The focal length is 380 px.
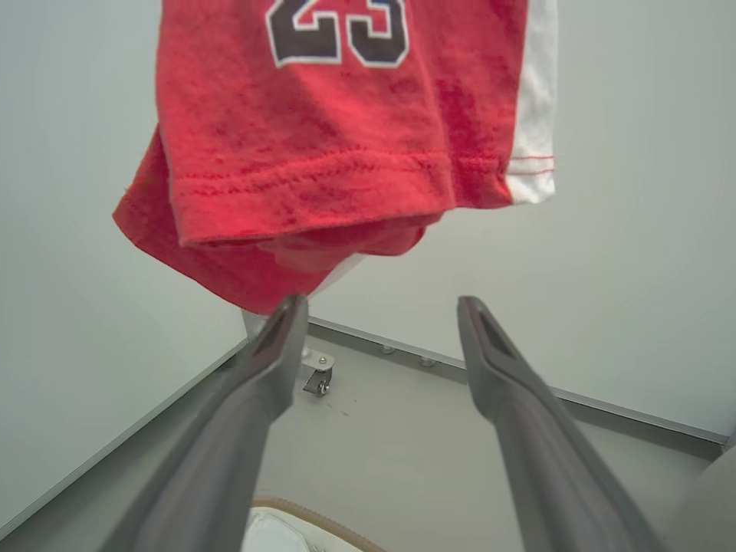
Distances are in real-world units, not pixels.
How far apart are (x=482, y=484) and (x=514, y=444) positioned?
2.177ft

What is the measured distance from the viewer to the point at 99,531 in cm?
54.7

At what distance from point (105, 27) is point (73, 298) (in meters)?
0.360

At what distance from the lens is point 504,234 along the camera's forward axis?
639 mm

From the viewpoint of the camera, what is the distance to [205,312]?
726 mm

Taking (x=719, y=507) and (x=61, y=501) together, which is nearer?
(x=719, y=507)

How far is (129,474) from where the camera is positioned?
64.7 centimetres

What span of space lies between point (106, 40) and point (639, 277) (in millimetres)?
824

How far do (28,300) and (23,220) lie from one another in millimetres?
102

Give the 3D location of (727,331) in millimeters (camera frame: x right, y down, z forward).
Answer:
(540, 84, 546)

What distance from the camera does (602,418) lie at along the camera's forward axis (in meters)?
0.742

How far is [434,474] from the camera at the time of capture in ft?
2.118

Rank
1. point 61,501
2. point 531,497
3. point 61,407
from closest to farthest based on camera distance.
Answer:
point 531,497
point 61,407
point 61,501

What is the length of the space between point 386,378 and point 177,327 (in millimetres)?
449

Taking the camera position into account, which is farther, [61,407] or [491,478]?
[491,478]

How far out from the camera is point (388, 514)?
588 millimetres

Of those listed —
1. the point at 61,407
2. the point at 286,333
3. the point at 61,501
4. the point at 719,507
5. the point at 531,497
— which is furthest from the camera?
the point at 61,501

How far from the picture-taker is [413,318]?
0.797m

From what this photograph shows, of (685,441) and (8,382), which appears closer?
(8,382)

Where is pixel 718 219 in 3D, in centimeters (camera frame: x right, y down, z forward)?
(48.1, -7.7, 49.9)

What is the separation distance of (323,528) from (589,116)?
64.1 cm

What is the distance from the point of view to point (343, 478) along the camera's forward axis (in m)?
0.641

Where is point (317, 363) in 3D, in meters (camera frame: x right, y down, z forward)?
(-0.105, 0.185, 0.795)
